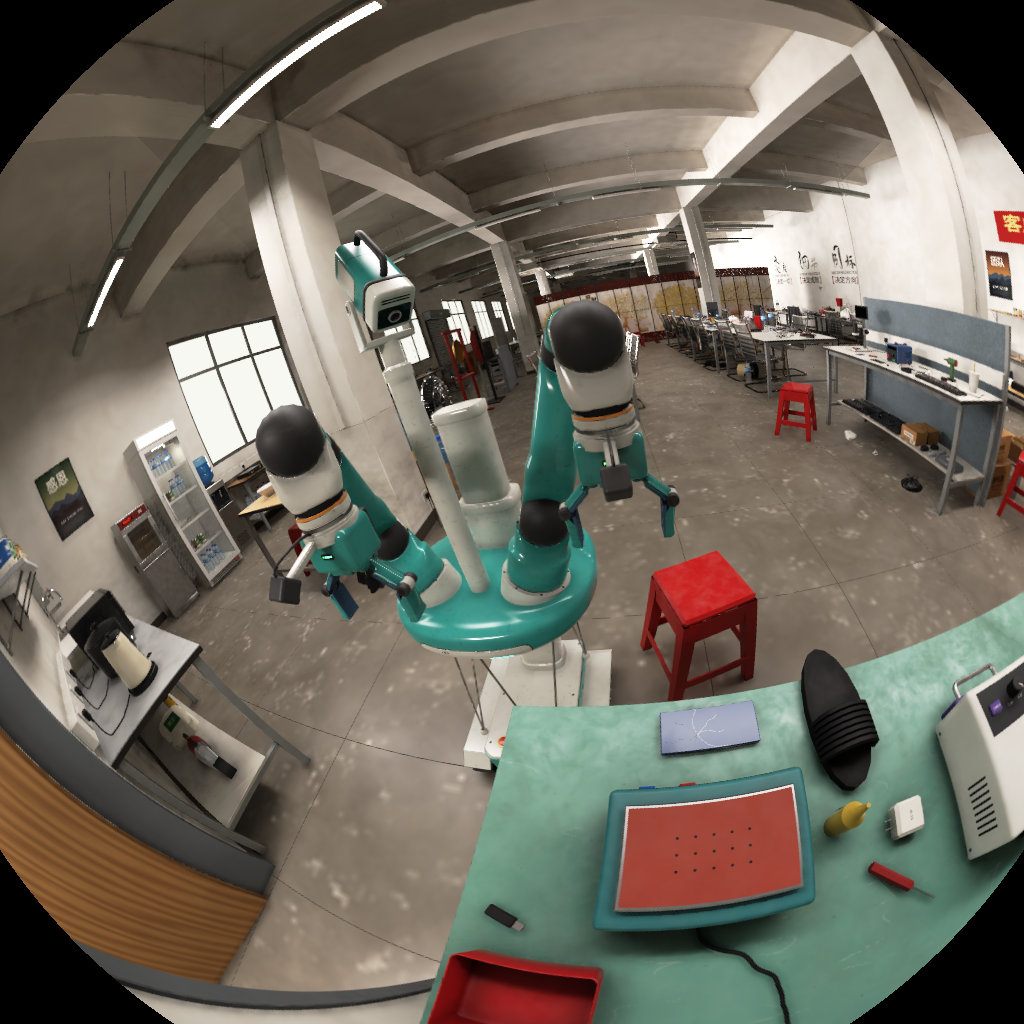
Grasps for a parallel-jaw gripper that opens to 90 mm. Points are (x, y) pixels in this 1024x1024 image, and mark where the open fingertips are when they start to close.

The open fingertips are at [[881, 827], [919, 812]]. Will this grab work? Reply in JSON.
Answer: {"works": true}

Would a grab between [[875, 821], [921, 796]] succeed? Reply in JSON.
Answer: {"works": true}

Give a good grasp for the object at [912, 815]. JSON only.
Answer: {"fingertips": [[887, 802], [916, 837]]}

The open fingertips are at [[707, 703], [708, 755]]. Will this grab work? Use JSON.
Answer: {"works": true}

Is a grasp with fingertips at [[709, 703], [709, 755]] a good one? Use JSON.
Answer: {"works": true}

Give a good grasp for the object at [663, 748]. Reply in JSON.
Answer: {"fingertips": [[706, 703], [712, 754]]}

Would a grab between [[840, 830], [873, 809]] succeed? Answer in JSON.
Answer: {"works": true}

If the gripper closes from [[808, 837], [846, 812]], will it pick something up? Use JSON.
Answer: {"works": false, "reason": "misses"}

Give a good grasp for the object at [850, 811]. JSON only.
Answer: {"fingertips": [[850, 797], [860, 829]]}

